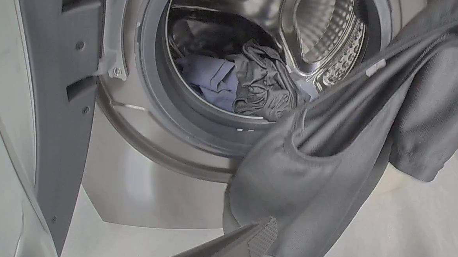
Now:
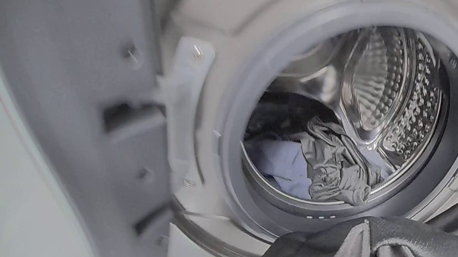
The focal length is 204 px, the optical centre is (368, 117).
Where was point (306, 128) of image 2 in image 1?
[242, 49]
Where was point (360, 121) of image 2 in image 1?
[301, 52]
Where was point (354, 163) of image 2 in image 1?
[284, 88]
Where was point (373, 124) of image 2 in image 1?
[316, 58]
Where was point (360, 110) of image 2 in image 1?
[301, 40]
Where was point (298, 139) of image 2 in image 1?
[233, 59]
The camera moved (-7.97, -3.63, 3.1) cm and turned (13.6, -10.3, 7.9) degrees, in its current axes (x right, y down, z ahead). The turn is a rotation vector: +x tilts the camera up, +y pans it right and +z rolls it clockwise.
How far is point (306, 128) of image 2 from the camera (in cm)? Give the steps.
Same point in image 1: (242, 49)
Lens distortion: too large to triangulate
Estimated depth ≈ 42.5 cm
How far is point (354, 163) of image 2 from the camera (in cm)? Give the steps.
Same point in image 1: (284, 88)
Lens distortion: too large to triangulate
Estimated depth ≈ 44.8 cm
